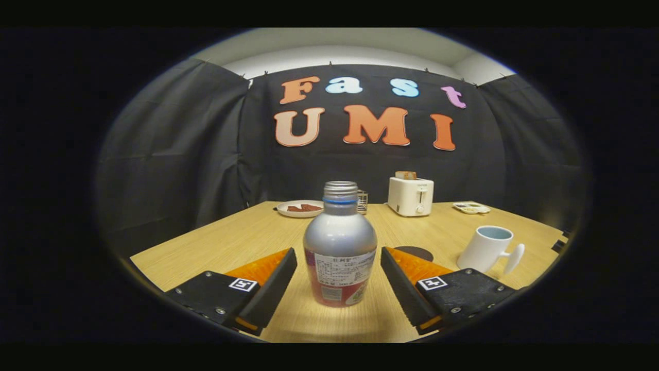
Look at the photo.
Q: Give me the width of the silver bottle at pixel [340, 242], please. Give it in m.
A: roughly 0.065 meters
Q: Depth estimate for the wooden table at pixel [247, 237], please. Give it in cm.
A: roughly 36.1 centimeters
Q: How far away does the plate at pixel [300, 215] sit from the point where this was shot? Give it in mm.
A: roughly 525 millimeters
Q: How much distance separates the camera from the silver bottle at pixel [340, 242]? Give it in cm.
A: roughly 12.9 centimeters
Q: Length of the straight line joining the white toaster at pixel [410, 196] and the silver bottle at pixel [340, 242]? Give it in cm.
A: roughly 42.5 centimeters
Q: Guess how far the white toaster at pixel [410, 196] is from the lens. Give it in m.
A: roughly 0.482 meters
